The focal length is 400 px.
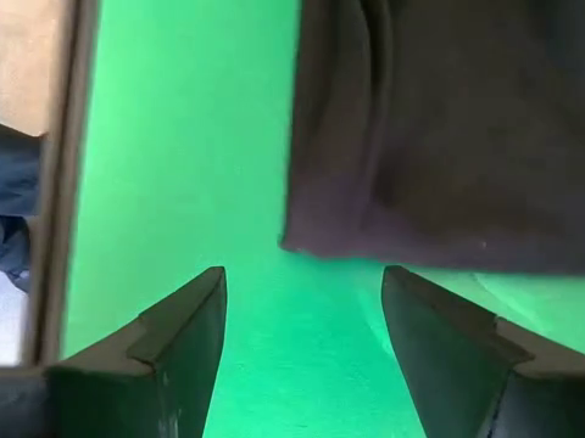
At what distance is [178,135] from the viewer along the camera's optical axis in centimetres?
17.8

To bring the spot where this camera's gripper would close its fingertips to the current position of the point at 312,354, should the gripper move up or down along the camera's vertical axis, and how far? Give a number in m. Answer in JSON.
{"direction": "down", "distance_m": 0.034}

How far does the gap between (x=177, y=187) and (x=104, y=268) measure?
48mm

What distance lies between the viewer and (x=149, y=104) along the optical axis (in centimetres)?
18.2

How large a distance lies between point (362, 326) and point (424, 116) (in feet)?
0.300

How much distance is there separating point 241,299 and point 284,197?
0.046 metres

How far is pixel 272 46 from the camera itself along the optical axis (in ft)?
0.589

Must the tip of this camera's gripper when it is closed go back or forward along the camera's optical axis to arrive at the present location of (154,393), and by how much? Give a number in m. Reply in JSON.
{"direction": "back", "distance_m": 0.054}

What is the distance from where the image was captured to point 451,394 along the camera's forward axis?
7.9cm

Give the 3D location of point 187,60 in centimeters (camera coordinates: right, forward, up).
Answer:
(-5.0, 18.4, 7.5)

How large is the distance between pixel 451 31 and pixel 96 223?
17.8cm

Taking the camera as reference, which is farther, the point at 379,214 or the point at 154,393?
the point at 379,214

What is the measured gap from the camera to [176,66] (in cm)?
18.4

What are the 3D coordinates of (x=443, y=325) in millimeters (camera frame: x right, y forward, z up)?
(30, 81, -21)

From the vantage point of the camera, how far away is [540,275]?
0.513 feet

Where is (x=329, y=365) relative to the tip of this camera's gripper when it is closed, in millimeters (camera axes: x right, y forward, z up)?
(9, 43, -38)

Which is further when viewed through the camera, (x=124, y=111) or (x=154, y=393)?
(x=124, y=111)

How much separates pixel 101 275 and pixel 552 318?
183 millimetres

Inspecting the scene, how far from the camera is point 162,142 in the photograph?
17.8 cm

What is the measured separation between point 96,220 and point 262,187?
0.078 metres

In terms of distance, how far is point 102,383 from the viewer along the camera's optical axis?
42 millimetres

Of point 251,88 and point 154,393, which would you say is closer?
point 154,393

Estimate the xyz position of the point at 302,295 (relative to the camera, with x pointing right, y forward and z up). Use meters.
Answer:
(0.004, 0.159, -0.031)

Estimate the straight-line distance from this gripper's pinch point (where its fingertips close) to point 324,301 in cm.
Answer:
5.1

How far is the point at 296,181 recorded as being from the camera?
6.50 inches
